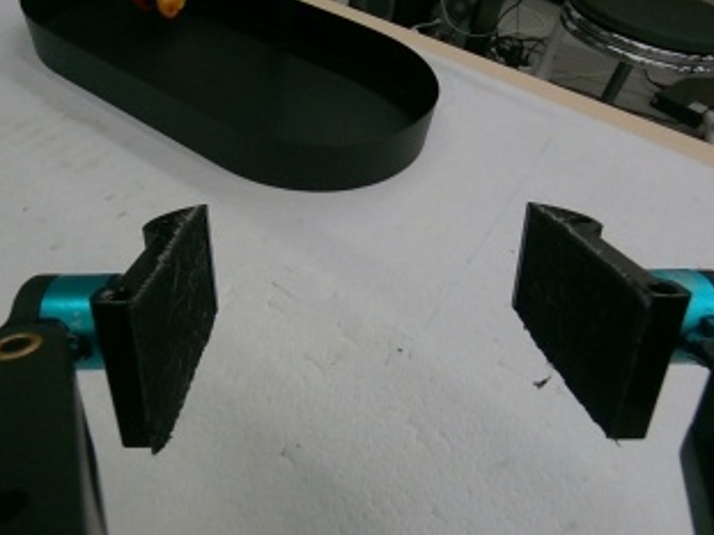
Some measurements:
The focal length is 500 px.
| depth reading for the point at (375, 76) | 35.1 centimeters |
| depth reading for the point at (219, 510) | 15.3 centimeters |
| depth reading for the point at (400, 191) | 27.5 centimeters |
